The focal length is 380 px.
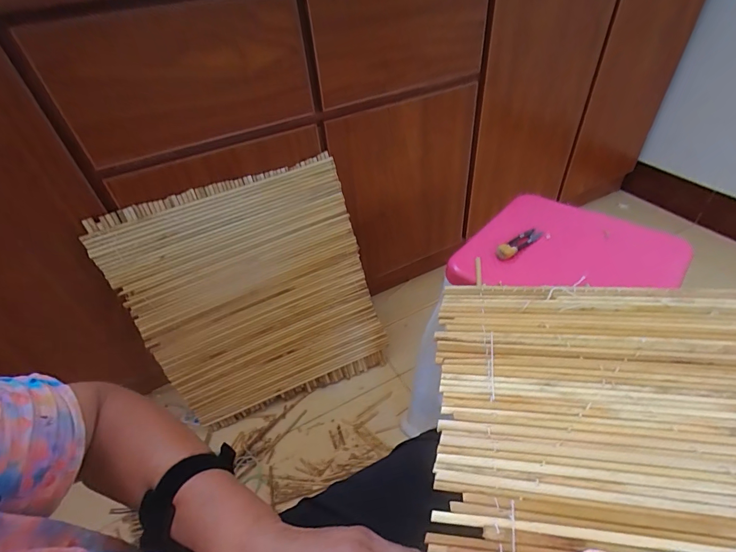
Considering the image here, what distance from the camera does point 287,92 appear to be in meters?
0.65

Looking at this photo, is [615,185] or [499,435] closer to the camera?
[499,435]

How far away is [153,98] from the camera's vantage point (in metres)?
0.58

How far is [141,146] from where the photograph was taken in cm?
58.4

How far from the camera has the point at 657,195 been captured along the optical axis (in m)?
1.33

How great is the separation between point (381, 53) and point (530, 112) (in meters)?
0.55

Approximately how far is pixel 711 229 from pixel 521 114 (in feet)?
2.61

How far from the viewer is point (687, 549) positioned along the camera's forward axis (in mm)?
200

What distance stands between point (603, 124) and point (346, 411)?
1144 mm

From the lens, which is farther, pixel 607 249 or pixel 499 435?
pixel 607 249

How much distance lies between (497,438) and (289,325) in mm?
619

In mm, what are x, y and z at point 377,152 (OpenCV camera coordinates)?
(20, -269, 820)

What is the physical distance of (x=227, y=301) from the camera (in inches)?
29.37

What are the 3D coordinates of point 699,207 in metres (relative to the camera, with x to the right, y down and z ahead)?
(1.102, -0.228, 1.254)

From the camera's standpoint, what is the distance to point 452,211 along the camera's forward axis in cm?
101.8

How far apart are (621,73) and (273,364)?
123.0 cm

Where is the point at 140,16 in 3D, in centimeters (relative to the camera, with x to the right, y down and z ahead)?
(-27.3, -31.1, 45.3)

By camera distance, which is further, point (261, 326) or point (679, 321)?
point (261, 326)

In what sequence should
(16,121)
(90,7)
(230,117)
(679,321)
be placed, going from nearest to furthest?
(679,321) → (90,7) → (16,121) → (230,117)

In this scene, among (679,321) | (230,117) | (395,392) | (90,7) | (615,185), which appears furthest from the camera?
(615,185)

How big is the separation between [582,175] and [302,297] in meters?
1.07

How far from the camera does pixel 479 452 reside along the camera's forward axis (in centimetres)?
25.3

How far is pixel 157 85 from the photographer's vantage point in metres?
0.57
